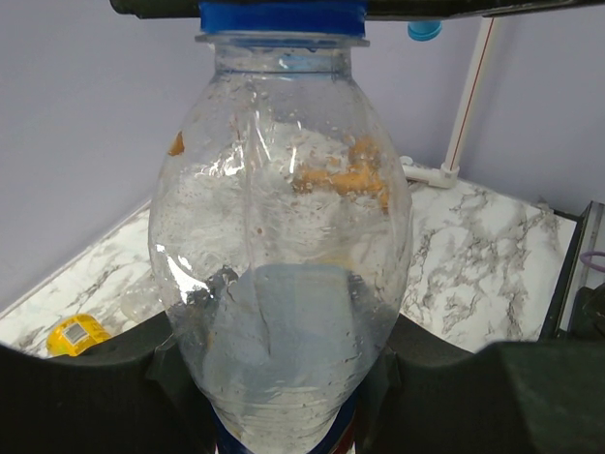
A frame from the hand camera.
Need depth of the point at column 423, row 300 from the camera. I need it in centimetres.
58.5 centimeters

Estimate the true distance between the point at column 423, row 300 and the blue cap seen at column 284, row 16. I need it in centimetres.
57.6 centimeters

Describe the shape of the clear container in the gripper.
Rounded, bulging body with a narrow neck

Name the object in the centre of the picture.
It is a clear plastic bottle.

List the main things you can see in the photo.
Clear plastic bottle, black gripper, marbled surface, yellow item, wall

